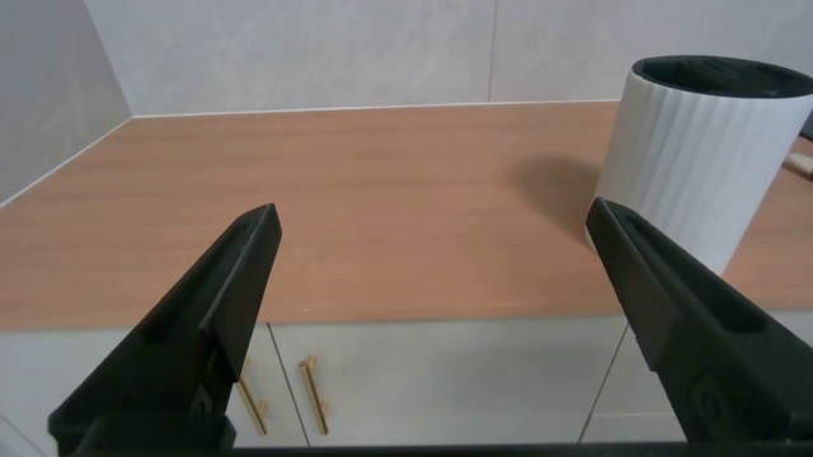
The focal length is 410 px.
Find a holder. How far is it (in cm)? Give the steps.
Pixel: (699, 151)
Edge pixels: (622, 98), (771, 179)
Apparent span = sqrt((771 - 622)^2 + (179 - 98)^2) = 170 px
Actual span: about 15.2 cm
Distance = focal length * actual span / apparent span = 410 * 15.2 / 170 = 36.7 cm
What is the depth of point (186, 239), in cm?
53.4
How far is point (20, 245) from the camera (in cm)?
52.9
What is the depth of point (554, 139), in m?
0.76
